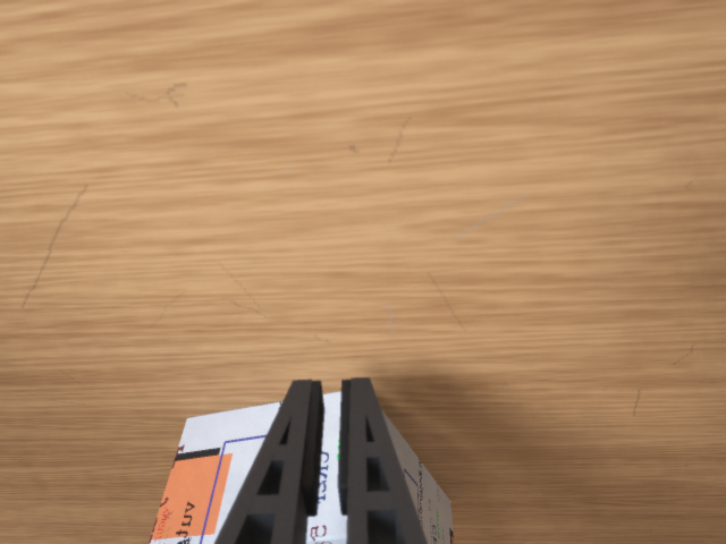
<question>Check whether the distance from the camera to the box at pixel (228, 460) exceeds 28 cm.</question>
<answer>nope</answer>
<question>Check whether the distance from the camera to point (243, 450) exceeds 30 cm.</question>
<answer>nope</answer>
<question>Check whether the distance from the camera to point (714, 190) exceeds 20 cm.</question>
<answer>nope</answer>
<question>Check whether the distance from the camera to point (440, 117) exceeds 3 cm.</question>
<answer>yep</answer>
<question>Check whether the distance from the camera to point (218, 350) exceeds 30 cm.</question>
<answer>nope</answer>
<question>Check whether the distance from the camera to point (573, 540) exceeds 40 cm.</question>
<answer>nope</answer>
